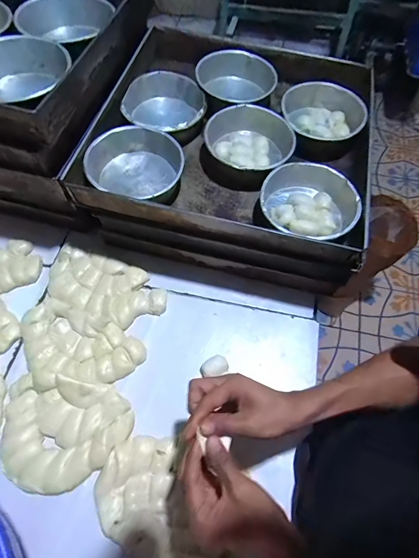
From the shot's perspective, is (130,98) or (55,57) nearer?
(55,57)

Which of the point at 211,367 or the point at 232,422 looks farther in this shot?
the point at 211,367

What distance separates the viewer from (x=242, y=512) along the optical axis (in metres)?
0.291

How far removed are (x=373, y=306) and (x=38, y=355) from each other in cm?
145.2

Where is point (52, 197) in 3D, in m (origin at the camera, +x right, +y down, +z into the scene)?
(-0.263, -0.137, 0.549)

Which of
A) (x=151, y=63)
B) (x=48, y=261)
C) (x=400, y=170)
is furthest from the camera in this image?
(x=400, y=170)

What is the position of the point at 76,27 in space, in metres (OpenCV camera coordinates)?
(-0.238, -0.448, 0.581)

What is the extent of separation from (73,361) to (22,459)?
146mm

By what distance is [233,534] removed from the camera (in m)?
0.284

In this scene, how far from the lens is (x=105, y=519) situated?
0.432 m

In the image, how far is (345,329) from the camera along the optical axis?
1491 mm

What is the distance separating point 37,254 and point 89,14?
43.4cm

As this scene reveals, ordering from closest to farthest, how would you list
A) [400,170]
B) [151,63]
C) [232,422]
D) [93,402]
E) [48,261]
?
[232,422] < [93,402] < [48,261] < [151,63] < [400,170]

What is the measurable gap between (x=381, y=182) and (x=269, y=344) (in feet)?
5.528

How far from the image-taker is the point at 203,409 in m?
0.342

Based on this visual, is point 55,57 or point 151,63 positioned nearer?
point 55,57

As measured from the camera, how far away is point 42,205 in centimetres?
59.1

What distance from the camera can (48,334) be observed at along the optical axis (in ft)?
1.778

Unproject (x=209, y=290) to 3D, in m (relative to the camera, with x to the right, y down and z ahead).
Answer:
(0.000, 0.021, 0.604)

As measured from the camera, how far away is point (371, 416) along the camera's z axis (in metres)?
0.388

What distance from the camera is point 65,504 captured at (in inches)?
18.83

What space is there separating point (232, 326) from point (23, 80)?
522 mm

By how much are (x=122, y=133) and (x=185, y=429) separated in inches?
18.87
